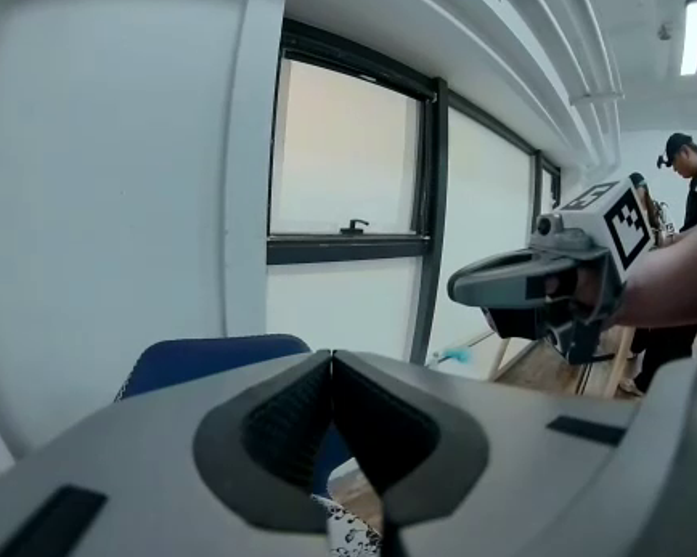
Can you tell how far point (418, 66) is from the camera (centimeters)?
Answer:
About 88.5 cm.
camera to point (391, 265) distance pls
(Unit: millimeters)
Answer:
It's 1160 mm away.
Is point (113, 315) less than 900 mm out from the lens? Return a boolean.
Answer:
True
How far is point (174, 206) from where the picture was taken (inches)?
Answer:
Maybe 15.7 in.
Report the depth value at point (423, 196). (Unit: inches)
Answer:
Close to 45.2 in.
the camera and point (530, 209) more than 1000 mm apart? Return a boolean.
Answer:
True
